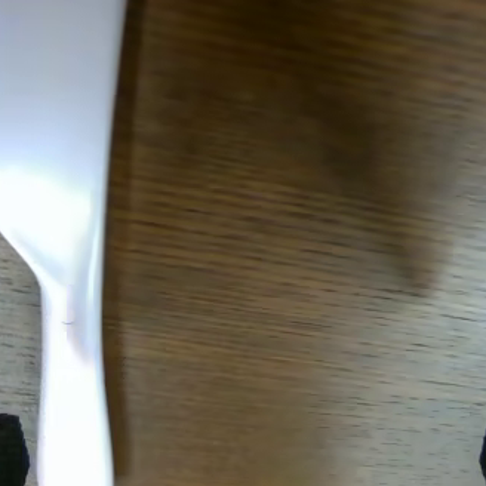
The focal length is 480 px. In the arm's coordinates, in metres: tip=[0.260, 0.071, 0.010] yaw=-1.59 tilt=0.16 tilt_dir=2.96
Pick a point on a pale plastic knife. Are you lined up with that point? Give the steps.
Pale plastic knife: at (51, 42)
Spot straight below the gripper: (257, 353)
Offset right in the picture ≈ -0.031 m
Offset up in the picture ≈ 0.068 m
Picture right, in the arm's axes = (cos(yaw), sin(yaw)) = (cos(-1.59), sin(-1.59)) = (-0.019, -1.000)
Picture up, in the arm's axes = (-sin(yaw), cos(yaw)) = (1.000, -0.019)
Move = offset right * picture right + offset up * picture up = -0.031 * (-0.019, -1.000) + 0.068 * (1.000, -0.019) = (0.069, 0.030) m
New position = tip + move = (0.260, 0.071) + (0.069, 0.030) = (0.329, 0.101) m
Distance to move = sqrt(0.069^2 + 0.030^2) = 0.075 m
Lined up (within 0.02 m)? 0.075 >= 0.02, so no
